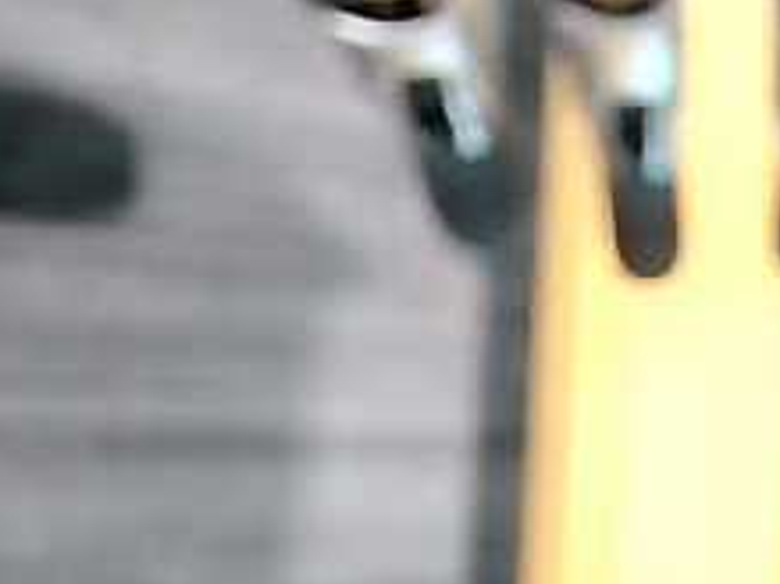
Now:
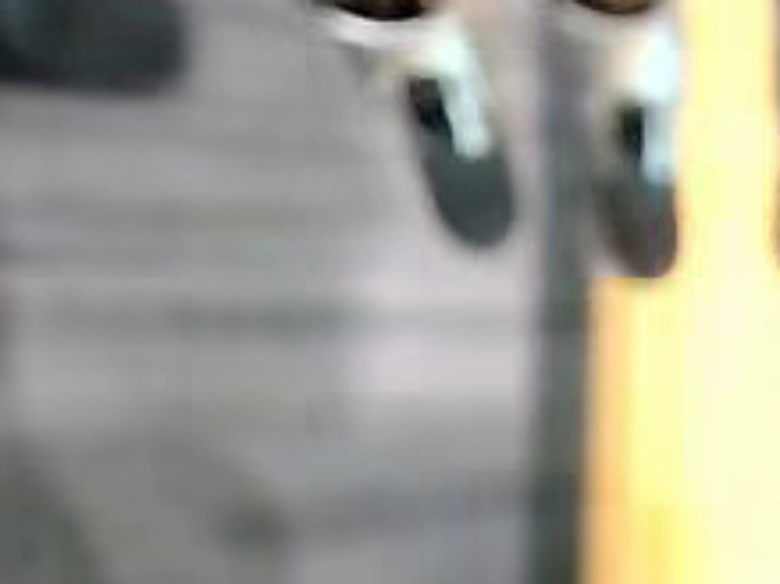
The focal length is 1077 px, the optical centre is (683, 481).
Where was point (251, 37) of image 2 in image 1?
[203, 165]
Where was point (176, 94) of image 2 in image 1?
[125, 219]
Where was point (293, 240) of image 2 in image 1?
[236, 368]
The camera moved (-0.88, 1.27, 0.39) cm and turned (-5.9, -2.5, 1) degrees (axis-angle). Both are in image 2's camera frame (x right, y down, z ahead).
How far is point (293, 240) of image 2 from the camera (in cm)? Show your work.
Same point in image 1: (236, 368)
Lens distortion: small
Without the rotation = (236, 368) rotated by (5.9, 2.5, -1) degrees = (281, 265)
Parallax in y = 265 − 240 = 25 px
Pixels from centre = 265 − 481 = -216 px
Depth = (focal length × move down − pixels from centre × move ahead) ÷ parallax = (1077 × 1.27 − (-216) × 0.39) ÷ 25 = (1367.79 − (-84.24)) ÷ 25 = 1452.03 ÷ 25 = 58.1 cm
